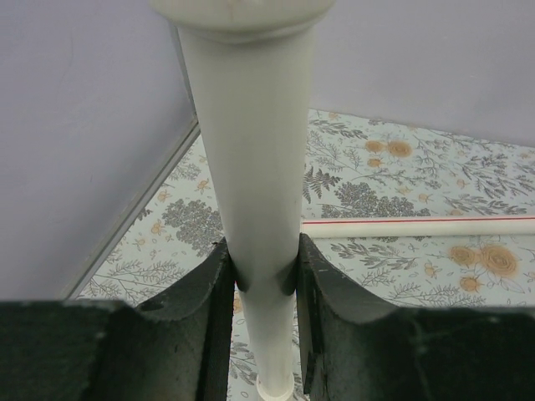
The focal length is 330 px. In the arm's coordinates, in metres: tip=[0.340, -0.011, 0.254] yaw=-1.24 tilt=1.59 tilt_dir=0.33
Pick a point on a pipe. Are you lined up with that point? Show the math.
Pipe: at (486, 225)
Spot straight below the gripper: (277, 378)
Gap right in the image ≈ 0.280 m
Gap up in the image ≈ 0.177 m
Image right, in the arm's axes = (cos(yaw), sin(yaw)) = (cos(-1.24), sin(-1.24)) = (0.325, -0.946)
Image up, in the arm's axes = (-sin(yaw), cos(yaw)) = (0.946, 0.325)
Move = gap right × image right + gap up × image up = 0.280 × (0.325, -0.946) + 0.177 × (0.946, 0.325) = (0.258, -0.207) m
Target = tip + move = (0.340, -0.011) + (0.258, -0.207) = (0.598, -0.218) m
Distance to move = √(0.258² + (-0.207)²) = 0.331 m
Lined up (within 0.02 m)? 0.331 ≥ 0.02, so no
